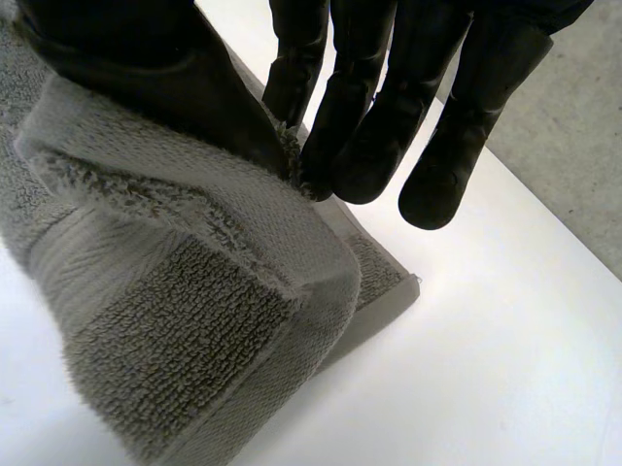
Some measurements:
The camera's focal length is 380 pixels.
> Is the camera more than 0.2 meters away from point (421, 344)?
yes
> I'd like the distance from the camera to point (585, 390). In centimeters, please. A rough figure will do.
31
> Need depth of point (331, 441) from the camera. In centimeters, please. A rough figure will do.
19
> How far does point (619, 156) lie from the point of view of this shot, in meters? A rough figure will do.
0.47
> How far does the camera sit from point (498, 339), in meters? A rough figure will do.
0.30
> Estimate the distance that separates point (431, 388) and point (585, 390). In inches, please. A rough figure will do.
7
